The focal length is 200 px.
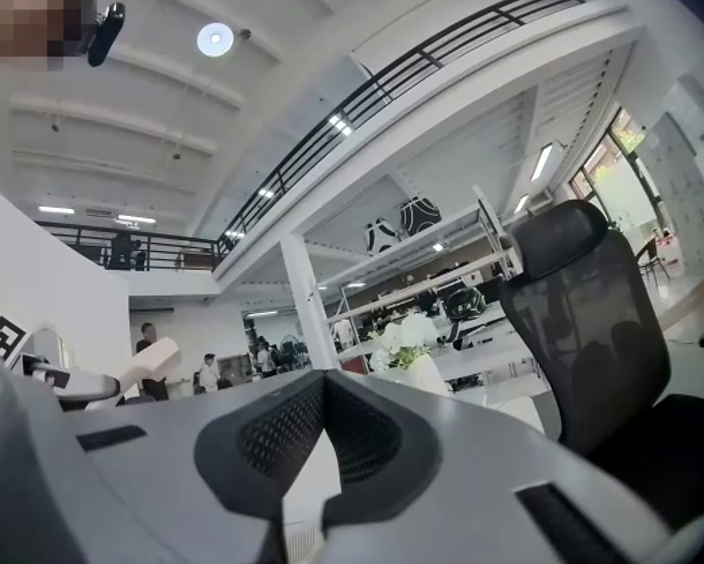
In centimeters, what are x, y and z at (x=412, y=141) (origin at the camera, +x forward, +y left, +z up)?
(156.6, -56.3, 124.1)

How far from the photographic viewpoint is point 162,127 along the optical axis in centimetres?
279.2

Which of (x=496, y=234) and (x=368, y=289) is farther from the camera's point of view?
(x=368, y=289)

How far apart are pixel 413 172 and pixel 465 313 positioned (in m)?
1.869

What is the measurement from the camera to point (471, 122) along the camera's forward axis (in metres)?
1.742

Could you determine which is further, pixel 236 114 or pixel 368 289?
pixel 368 289

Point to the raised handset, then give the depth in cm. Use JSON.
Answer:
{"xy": [149, 363], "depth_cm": 17.4}

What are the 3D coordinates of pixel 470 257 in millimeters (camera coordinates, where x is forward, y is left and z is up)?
(5467, -3388, 678)

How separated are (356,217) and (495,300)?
2.259 m

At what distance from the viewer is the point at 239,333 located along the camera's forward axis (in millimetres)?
4499

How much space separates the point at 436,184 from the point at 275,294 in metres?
4.202

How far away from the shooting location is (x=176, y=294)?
9.826ft

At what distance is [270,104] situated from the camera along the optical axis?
9.875 ft

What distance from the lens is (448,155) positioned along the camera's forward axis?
2227 mm

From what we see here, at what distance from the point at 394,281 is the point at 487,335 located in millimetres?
4478

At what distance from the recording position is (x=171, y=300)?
3.437m

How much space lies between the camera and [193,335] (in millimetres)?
3672

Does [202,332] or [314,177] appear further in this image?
[202,332]
